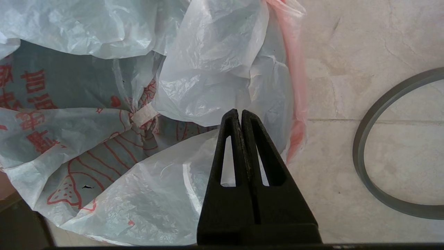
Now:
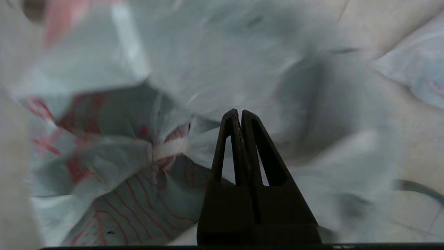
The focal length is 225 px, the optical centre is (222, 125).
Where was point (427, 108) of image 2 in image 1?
out of view
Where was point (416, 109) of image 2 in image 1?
out of view
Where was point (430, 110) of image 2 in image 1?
out of view
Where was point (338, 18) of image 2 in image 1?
out of view
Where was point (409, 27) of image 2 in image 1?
out of view
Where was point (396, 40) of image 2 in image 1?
out of view
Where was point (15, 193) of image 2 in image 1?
hidden
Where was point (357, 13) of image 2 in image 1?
out of view
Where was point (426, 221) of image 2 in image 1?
out of view
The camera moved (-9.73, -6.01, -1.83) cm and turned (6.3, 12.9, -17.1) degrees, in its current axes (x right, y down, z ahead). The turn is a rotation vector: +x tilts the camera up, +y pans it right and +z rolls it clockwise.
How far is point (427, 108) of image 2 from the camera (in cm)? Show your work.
In image 1: out of view, so can't triangulate
Depth by eye ≈ 38.2 cm
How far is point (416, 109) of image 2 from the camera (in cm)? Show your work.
In image 1: out of view, so can't triangulate
Depth by eye ≈ 38.4 cm
